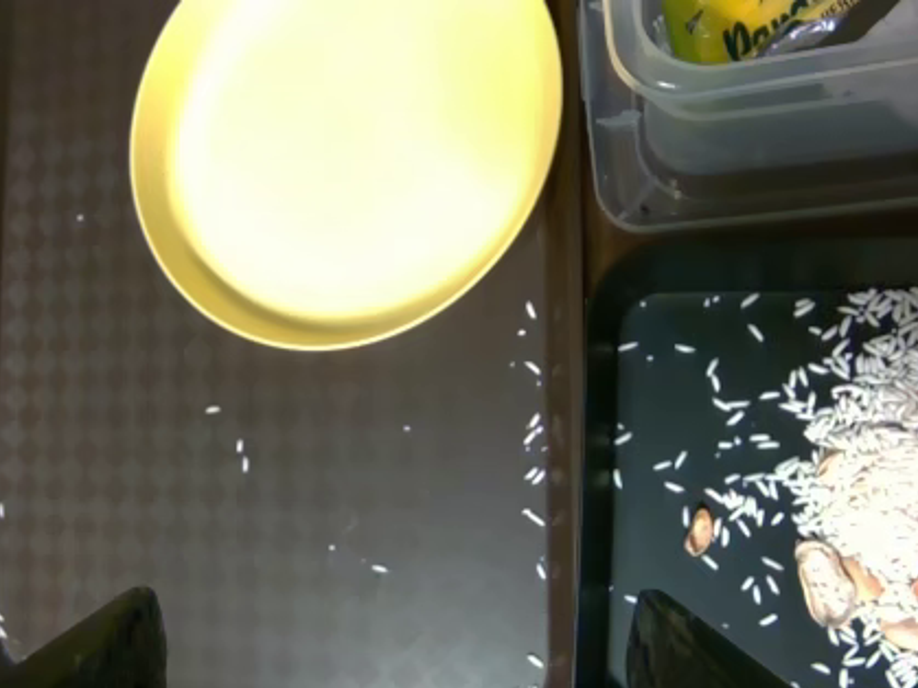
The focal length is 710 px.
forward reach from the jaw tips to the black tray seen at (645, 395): 0.163 meters
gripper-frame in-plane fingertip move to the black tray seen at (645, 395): 0.092 meters right / 0.037 meters down
